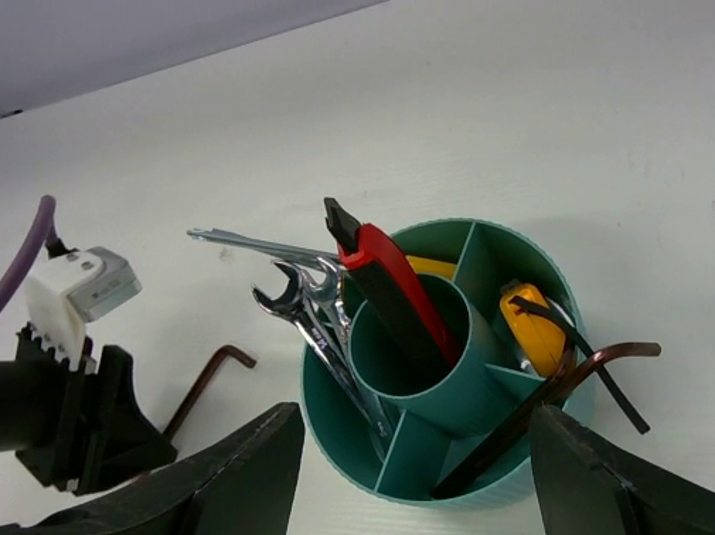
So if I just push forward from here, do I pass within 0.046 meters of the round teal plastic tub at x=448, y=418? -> no
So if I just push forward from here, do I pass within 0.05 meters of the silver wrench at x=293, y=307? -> no
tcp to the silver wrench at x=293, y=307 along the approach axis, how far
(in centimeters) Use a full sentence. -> Moving straight along its axis, the tool tip reaches the level of the silver wrench at x=293, y=307 after 12.5 centimeters.
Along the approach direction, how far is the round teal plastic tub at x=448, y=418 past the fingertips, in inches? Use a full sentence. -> To be level with the round teal plastic tub at x=448, y=418, the gripper must still advance 2.7 inches.
